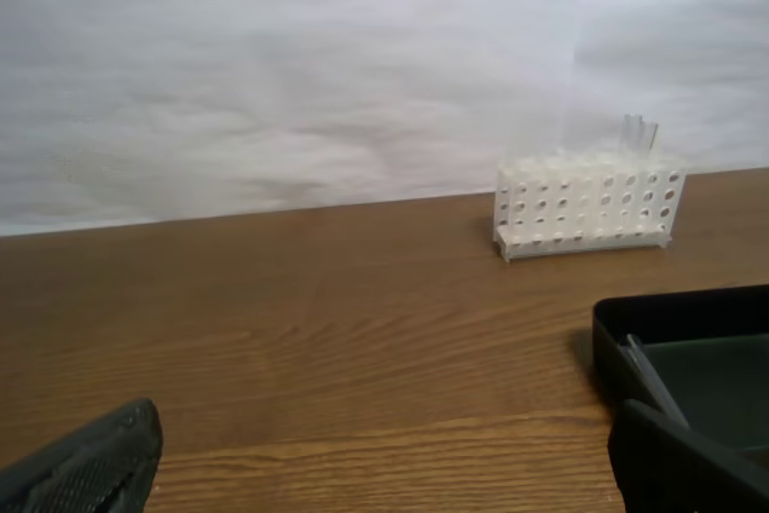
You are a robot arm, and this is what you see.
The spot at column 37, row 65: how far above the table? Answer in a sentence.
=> Measured up from the table, the spot at column 37, row 65 is at 8.1 inches.
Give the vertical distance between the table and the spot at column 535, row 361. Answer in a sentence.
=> Relative to the table, the height of the spot at column 535, row 361 is 0.0 inches.
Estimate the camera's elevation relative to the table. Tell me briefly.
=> The camera is 9.9 inches above the table.
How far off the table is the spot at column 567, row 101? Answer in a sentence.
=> Relative to the table, the height of the spot at column 567, row 101 is 4.6 inches.
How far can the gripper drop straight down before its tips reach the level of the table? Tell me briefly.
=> The fingertips are 6.8 inches off the table.
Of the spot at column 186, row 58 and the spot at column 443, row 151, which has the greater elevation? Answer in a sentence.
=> The one that's higher is the spot at column 186, row 58.
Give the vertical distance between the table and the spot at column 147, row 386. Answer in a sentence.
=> The spot at column 147, row 386 is 0.0 inches above the table.
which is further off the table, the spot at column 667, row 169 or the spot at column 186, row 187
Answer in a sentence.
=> Of the spot at column 667, row 169 and the spot at column 186, row 187, the spot at column 667, row 169 is higher.
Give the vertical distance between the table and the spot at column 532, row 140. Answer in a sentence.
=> Relative to the table, the height of the spot at column 532, row 140 is 2.7 inches.
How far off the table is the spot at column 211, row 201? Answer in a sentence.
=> The spot at column 211, row 201 is 0.9 inches above the table.
